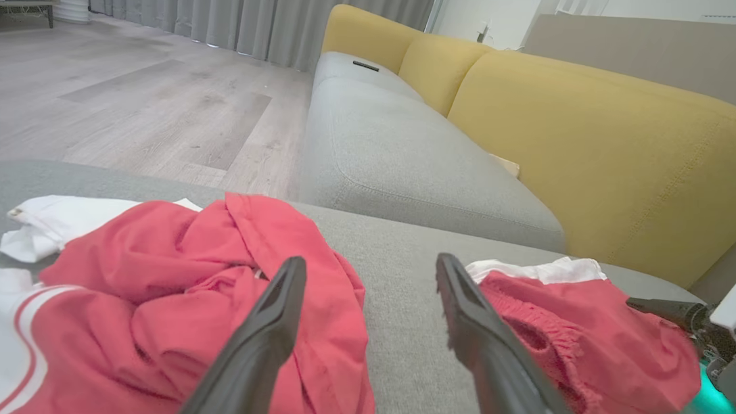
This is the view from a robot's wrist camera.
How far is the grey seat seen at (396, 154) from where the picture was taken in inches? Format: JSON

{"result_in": 27.4}

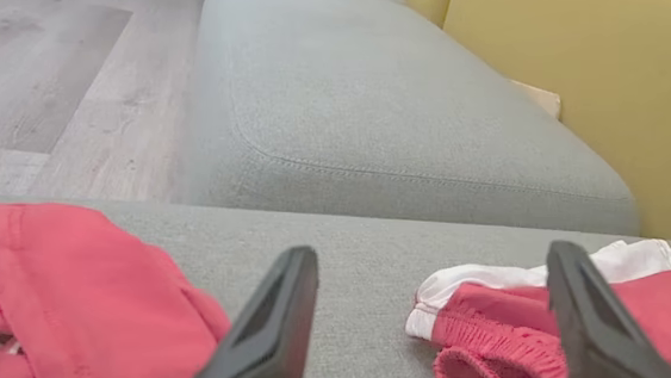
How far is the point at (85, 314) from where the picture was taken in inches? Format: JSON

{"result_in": 8.6}

